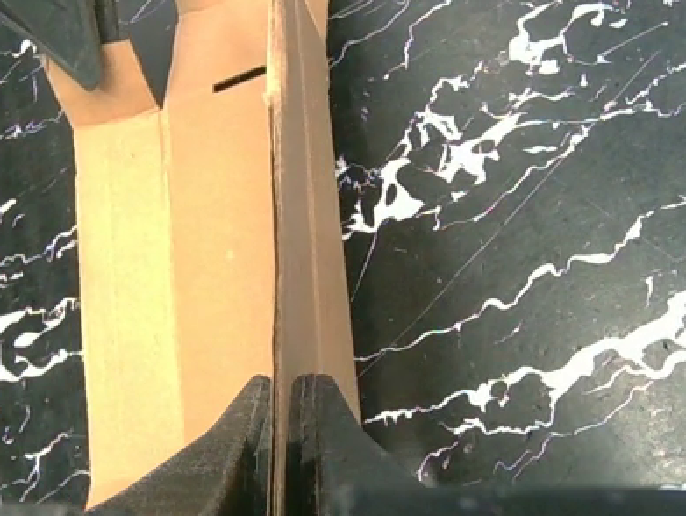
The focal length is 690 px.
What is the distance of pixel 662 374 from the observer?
24.5cm

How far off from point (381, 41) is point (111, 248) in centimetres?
16.1

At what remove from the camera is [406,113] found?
0.308 m

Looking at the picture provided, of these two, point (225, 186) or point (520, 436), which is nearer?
point (520, 436)

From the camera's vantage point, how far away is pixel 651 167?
0.871ft

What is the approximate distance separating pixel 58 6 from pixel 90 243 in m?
0.108

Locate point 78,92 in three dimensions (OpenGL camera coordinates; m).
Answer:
(-0.127, 0.079, -0.334)

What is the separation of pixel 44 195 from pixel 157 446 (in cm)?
15.9

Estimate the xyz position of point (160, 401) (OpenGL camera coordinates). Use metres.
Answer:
(-0.083, -0.065, -0.308)

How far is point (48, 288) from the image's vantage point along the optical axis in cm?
35.6

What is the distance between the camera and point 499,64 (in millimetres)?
299

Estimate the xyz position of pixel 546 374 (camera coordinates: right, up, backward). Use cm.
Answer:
(7.6, -4.4, -25.8)

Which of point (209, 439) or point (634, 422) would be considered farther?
point (634, 422)

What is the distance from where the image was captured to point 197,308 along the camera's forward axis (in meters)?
0.310

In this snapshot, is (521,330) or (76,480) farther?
(76,480)

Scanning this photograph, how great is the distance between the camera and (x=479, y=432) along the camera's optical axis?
0.857 ft

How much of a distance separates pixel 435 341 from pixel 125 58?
194 millimetres

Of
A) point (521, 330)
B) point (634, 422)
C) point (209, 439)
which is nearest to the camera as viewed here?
point (209, 439)

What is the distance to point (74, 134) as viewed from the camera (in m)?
0.352

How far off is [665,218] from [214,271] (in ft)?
0.609

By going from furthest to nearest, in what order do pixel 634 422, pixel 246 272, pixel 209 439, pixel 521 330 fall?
1. pixel 246 272
2. pixel 521 330
3. pixel 634 422
4. pixel 209 439

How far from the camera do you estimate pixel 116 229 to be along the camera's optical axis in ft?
1.102

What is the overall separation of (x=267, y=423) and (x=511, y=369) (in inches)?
6.47
